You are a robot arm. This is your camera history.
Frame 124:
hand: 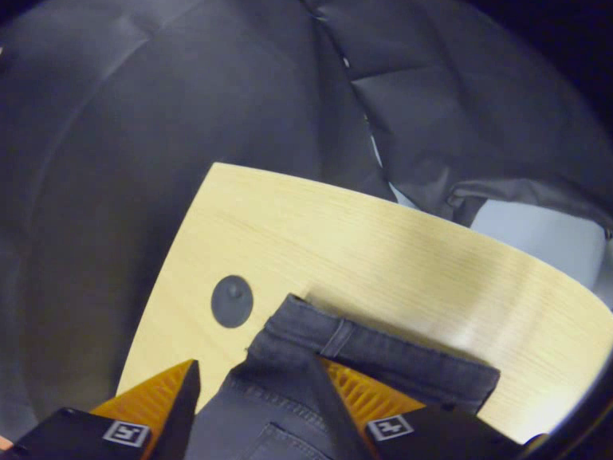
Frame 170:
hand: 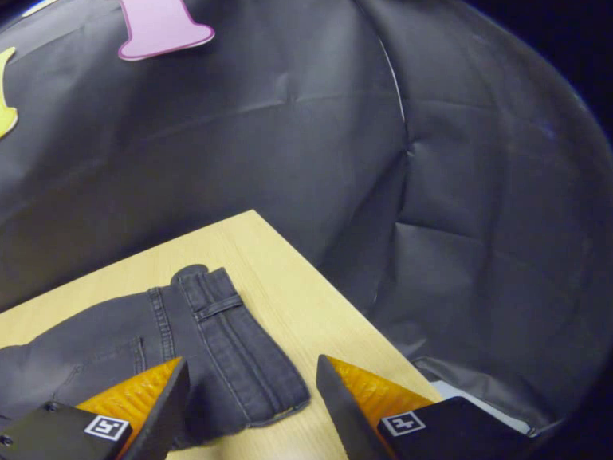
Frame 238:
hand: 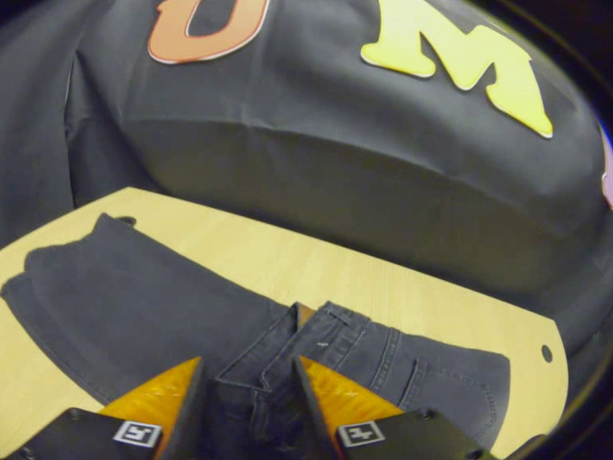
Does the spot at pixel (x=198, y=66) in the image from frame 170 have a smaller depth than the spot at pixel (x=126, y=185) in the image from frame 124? No.
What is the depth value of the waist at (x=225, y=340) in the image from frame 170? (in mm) Roughly 175 millimetres.
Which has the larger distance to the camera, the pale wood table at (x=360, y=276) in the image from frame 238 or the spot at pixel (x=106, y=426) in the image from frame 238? The pale wood table at (x=360, y=276) in the image from frame 238.
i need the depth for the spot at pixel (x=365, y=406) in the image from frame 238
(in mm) Roughly 80 millimetres.
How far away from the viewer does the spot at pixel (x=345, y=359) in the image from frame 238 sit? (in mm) Roughly 202 millimetres.
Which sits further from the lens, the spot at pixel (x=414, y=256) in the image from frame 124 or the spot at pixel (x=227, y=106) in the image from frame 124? The spot at pixel (x=227, y=106) in the image from frame 124.
